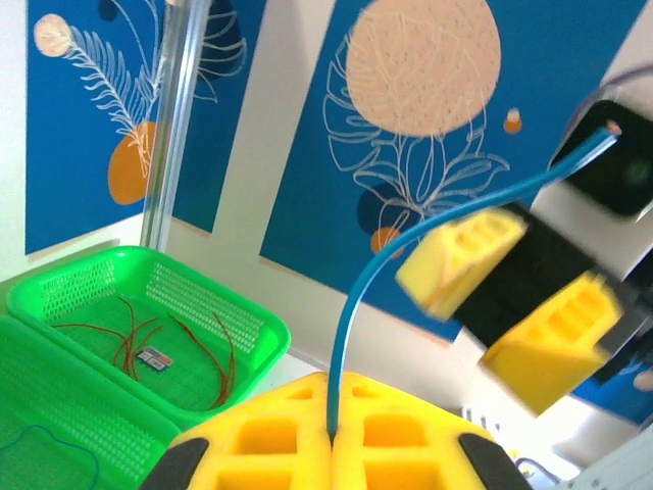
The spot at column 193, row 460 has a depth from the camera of 5.9 cm.
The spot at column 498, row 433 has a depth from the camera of 77.0 cm.
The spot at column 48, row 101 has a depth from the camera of 52.1 cm.
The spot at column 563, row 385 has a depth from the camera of 13.1 cm.
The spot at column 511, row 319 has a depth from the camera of 19.4 cm.
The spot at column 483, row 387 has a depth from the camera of 77.4 cm.
